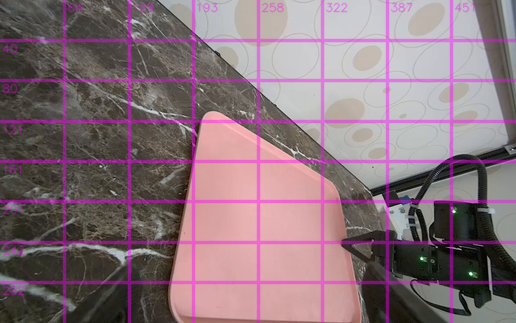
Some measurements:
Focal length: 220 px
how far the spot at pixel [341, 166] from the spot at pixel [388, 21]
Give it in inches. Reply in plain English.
My estimate is 15.8 inches.

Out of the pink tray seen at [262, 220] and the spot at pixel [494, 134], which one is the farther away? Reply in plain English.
The spot at pixel [494, 134], I'd say.

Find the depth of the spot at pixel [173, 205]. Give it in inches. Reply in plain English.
It's 10.2 inches away.

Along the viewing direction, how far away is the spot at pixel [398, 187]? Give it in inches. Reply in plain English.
Depth: 33.9 inches.

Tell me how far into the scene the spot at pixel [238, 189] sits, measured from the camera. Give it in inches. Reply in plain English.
Its depth is about 13.5 inches.

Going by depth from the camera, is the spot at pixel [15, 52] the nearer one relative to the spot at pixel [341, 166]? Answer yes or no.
Yes

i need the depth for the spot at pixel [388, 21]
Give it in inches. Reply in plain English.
Looks like 17.0 inches.

